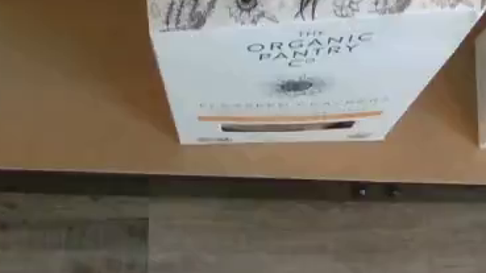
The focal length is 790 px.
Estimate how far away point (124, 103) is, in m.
0.465
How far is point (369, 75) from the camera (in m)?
0.342
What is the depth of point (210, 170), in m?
0.462
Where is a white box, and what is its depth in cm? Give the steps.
Location: (310, 0)
Edges: (150, 11), (485, 6)
Size in the image = √((485 − 150)² + (11 − 6)²) = 335 px
True size ≈ 11.9 cm
Distance = focal length × true size / size in the image = 790 × 11.9 / 335 = 28.1 cm
